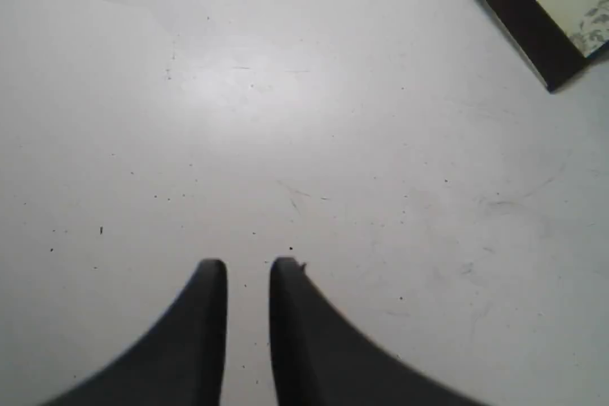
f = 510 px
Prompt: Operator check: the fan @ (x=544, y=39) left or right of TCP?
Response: right

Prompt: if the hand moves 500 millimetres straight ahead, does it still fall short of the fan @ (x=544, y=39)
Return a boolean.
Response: false

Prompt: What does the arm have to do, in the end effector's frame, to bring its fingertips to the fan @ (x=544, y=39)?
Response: 193 millimetres to the right, 38 millimetres up, 228 millimetres forward

